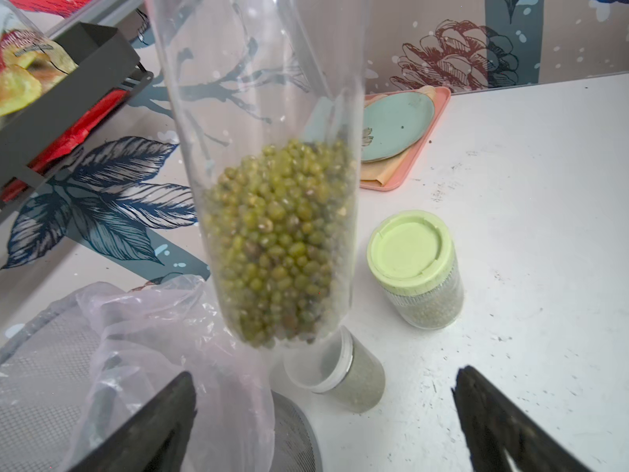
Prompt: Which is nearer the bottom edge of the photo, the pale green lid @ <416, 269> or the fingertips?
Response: The fingertips are closer to the bottom edge than the pale green lid @ <416, 269>.

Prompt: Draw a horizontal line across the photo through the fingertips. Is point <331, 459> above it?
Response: No.

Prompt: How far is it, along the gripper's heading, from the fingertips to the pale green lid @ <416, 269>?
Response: The pale green lid @ <416, 269> is 13.5 centimetres ahead.

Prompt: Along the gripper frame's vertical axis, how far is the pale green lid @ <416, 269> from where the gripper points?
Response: For the arm to point straight at the pale green lid @ <416, 269>, its up/down shift in the gripper's frame is 4.8 centimetres down.

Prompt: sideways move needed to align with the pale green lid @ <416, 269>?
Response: Just about 8.4 centimetres to the right.

